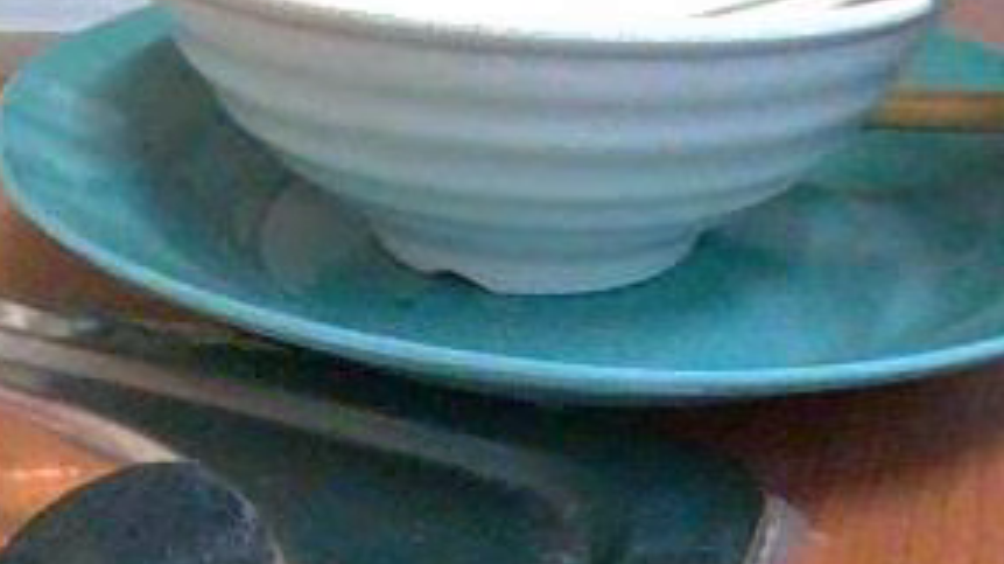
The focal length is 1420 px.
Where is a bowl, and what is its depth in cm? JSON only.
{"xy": [467, 33], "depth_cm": 20.7}
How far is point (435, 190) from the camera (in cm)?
24.0
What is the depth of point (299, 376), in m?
0.251
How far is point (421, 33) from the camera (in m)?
0.208
